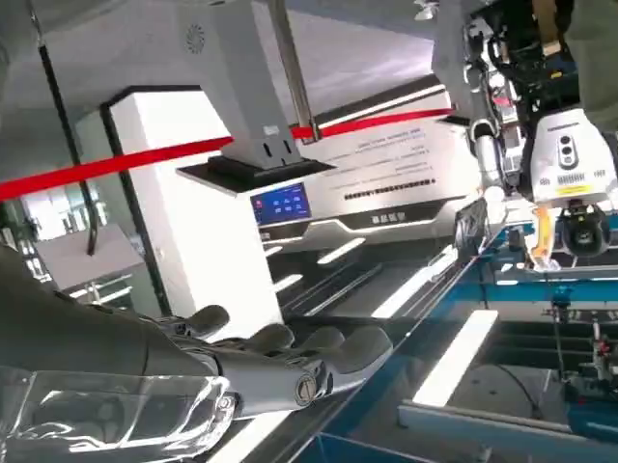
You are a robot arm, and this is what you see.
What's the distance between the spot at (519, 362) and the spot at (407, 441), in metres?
1.13

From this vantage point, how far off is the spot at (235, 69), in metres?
1.29

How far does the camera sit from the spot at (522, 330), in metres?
3.33

